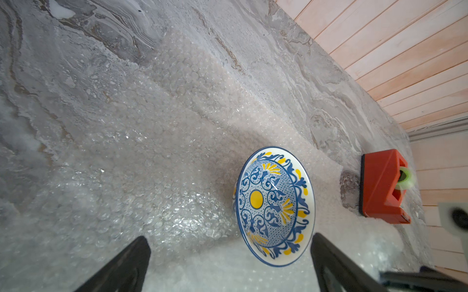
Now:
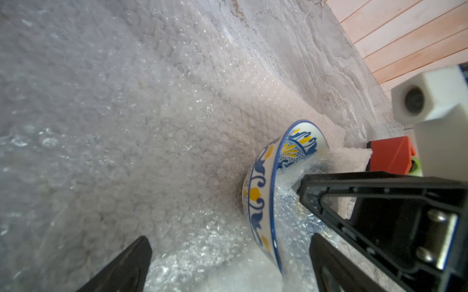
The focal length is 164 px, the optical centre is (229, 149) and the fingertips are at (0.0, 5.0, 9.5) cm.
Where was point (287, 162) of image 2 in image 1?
[275, 178]
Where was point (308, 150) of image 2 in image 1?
[287, 169]
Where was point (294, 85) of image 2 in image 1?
[283, 112]
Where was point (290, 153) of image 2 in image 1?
[275, 171]
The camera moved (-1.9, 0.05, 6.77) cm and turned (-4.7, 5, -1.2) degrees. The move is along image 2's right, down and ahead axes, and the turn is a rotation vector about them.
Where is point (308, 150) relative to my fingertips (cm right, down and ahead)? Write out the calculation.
Same point in image 1: (287, 169)
Lens distortion: small
Corrected for the turn = (287, 169) rotated by (4.7, -5, 1.2) degrees = (271, 156)
Parallax in x = 271 − 308 = -37 px
Pixels from centre = 271 − 229 = 42 px
Depth = (focal length × move right − pixels from centre × move ahead) / parallax = (164 × (-1.9) − 42 × 6.77) / (-37) = (-311.6 − 284.34) / (-37) = -595.94 / (-37) = 16.1 cm
Right of the camera = (x − centre x) × depth / focal length = (308 − 229) × 16.1 / 164 = 7.8 cm
Down from the camera = (y − centre y) × depth / focal length = (150 − 149) × 16.1 / 164 = 0.1 cm
From the fingertips = (right, down, depth) − fingertips = (7.8, 0.1, 16.1) − (0.0, 5.0, 9.5) = (7.8, -4.9, 6.6) cm
Would the fingertips close on that exact spot? no
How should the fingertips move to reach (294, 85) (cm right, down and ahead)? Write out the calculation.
Same point in image 1: (283, 112)
Lens distortion: small
Corrected for the turn = (283, 112) rotated by (4.7, -5, 1.2) degrees = (269, 100)
Parallax in x = 269 − 294 = -25 px
Pixels from centre = 269 − 229 = 40 px
Depth = (focal length × move right − pixels from centre × move ahead) / parallax = (164 × (-1.9) − 40 × 6.77) / (-25) = (-311.6 − 270.8) / (-25) = -582.4 / (-25) = 23.3 cm
Right of the camera ≈ 9.1 cm
Down from the camera ≈ -8.5 cm
From the fingertips = (right, down, depth) − fingertips = (9.1, -8.5, 23.3) − (0.0, 5.0, 9.5) = (9.1, -13.5, 13.8) cm
Would the fingertips close on that exact spot? no
